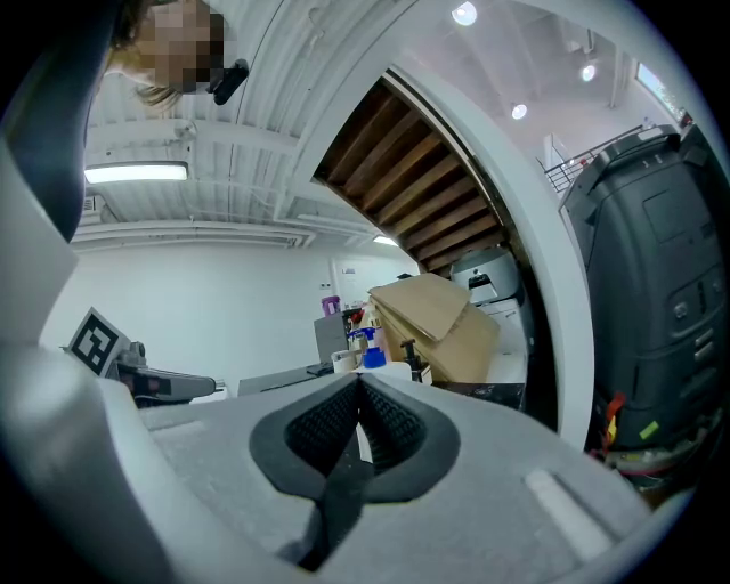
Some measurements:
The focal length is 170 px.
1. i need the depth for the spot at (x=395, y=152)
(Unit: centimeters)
141.3
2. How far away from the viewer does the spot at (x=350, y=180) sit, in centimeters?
181.6
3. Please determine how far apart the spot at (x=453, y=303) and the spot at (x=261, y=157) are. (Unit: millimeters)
2245
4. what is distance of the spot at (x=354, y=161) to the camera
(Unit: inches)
63.4
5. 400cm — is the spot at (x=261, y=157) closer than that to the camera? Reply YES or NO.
YES
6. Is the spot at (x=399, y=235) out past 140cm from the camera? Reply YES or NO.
YES
